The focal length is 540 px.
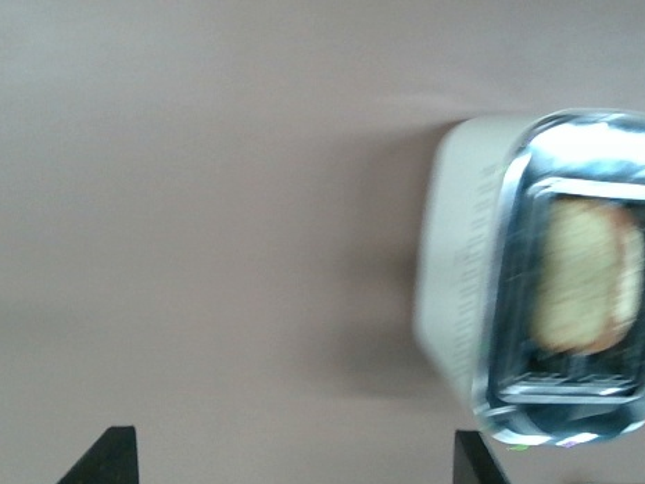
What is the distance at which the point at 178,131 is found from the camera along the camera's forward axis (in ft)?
1.643

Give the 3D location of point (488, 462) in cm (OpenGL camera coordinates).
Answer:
(4.0, -5.3, -12.6)

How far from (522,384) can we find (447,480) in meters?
0.271

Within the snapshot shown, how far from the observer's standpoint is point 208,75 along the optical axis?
1.621 feet

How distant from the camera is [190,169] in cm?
50.9

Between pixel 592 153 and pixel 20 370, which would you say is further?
pixel 20 370

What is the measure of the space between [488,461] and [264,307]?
1.403 feet

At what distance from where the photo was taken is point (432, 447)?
594 mm

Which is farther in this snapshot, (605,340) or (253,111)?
(253,111)

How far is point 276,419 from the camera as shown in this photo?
56.7cm

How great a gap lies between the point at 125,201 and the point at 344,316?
242mm

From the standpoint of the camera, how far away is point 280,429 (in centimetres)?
57.0

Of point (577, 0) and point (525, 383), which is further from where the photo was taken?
point (577, 0)

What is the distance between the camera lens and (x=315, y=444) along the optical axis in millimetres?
578

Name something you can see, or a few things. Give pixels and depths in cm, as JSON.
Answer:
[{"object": "bread", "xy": [591, 275], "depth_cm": 37.6}, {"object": "toaster", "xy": [457, 272], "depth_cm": 44.1}]

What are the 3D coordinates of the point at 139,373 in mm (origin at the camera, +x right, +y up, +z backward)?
(-184, -133, -542)

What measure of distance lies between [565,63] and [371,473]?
18.86 inches

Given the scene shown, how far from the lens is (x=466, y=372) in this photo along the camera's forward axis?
16.35 inches
